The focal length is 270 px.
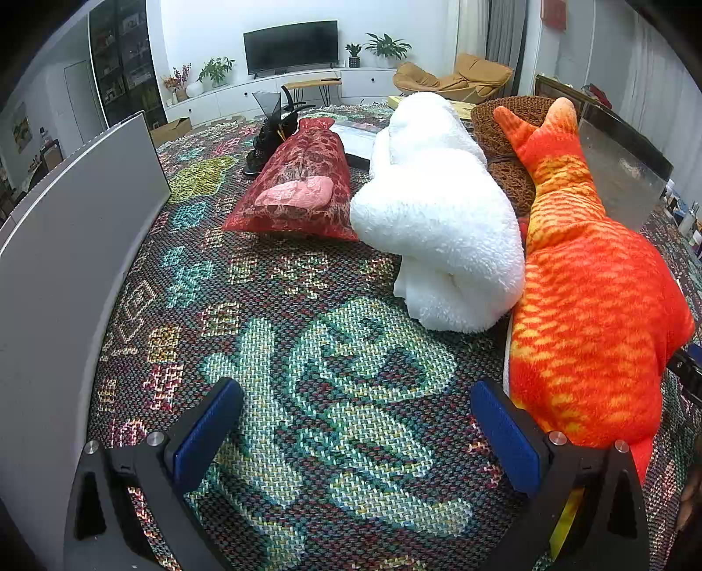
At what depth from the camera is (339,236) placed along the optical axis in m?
0.151

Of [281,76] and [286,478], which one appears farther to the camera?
[281,76]

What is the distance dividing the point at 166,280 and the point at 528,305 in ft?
0.684

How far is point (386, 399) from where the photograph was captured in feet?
0.360

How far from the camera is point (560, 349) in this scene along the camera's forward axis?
7.7cm

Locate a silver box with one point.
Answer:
(614,167)

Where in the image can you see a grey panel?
(62, 264)

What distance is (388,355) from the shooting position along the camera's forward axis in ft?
0.398

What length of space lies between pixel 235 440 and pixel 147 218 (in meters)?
0.205

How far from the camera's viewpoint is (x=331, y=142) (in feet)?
0.544

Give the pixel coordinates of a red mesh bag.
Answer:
(303, 185)

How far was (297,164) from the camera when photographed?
0.149 m

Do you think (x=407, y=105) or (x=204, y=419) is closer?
(x=204, y=419)

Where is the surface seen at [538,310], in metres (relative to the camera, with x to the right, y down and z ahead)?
(0.076, 0.004, 0.093)

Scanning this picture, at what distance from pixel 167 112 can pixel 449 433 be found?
3202mm

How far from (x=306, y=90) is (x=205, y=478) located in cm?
267.9

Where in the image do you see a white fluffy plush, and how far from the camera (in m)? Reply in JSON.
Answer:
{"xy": [439, 211], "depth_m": 0.092}

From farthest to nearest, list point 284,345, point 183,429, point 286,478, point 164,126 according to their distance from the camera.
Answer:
point 164,126, point 284,345, point 286,478, point 183,429

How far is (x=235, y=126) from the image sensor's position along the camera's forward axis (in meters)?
0.341

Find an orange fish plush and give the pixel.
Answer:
[588, 299]

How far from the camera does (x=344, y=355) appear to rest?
4.79 inches

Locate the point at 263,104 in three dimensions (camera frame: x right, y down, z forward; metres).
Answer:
(-0.078, -0.170, 0.179)
